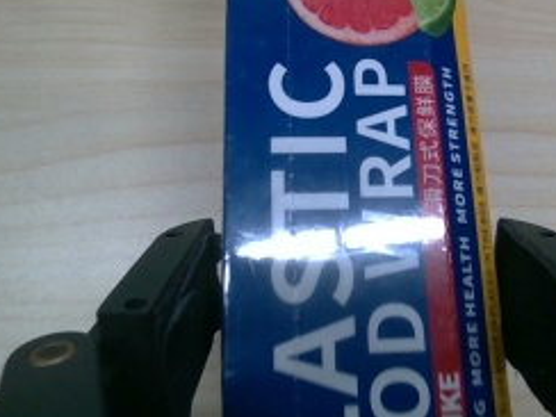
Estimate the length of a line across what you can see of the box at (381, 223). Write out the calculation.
Actual size ≈ 4.4 cm
Edge pixels: (224, 223), (488, 223)
Size in the image = 488 − 224 = 264 px
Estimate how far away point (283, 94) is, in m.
0.086
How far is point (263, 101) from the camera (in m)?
0.086
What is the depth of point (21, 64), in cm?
13.9
